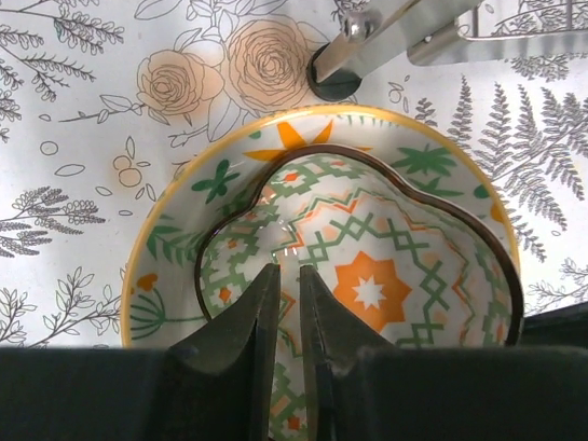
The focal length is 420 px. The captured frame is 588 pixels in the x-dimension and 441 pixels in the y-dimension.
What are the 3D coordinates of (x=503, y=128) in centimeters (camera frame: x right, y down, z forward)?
(10.2, -4.5, 20.2)

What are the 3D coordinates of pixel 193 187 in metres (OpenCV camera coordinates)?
(-0.028, -0.009, 0.119)

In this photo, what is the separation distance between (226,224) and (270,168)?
2.7 centimetres

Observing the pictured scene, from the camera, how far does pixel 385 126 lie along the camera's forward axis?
11.9cm

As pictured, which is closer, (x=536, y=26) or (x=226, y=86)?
(x=226, y=86)

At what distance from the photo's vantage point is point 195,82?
17.4cm

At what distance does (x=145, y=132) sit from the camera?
173mm

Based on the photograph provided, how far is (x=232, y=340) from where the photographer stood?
83 mm

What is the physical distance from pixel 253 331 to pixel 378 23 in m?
0.085

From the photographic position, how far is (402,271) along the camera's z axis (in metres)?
0.154

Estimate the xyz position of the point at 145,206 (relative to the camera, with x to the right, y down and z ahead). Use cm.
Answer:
(-6.2, -0.6, 17.6)

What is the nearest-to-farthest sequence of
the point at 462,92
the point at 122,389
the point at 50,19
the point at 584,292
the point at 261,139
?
1. the point at 122,389
2. the point at 261,139
3. the point at 50,19
4. the point at 462,92
5. the point at 584,292

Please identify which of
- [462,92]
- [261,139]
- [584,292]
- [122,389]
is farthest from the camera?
[584,292]

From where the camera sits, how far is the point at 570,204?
21.4cm

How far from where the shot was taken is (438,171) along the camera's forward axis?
5.05 inches

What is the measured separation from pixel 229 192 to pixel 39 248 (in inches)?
3.75

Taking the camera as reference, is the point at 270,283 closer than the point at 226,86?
Yes

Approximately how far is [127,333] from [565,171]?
0.216 meters

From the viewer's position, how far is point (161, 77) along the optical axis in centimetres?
17.2

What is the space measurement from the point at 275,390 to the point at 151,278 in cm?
6.1

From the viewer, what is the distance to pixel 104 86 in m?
0.168

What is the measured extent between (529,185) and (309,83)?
0.401 ft

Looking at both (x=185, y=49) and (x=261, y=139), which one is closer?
(x=261, y=139)
